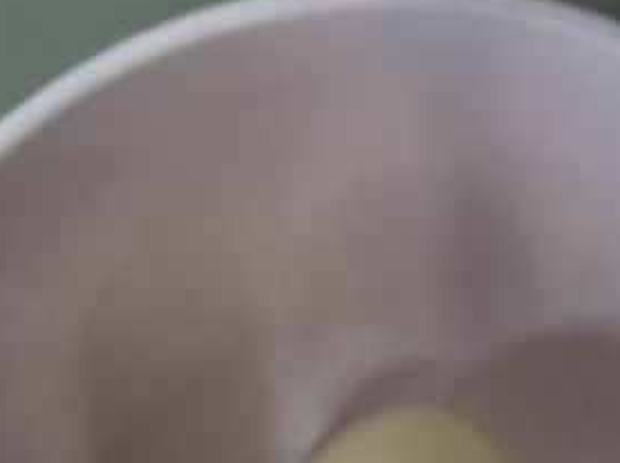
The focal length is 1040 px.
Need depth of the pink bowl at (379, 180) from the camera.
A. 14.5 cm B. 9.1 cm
A. 14.5 cm
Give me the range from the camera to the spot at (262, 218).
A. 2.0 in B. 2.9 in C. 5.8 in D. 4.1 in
C. 5.8 in
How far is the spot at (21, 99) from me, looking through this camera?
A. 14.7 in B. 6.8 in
B. 6.8 in
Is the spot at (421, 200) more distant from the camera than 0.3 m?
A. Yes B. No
B. No
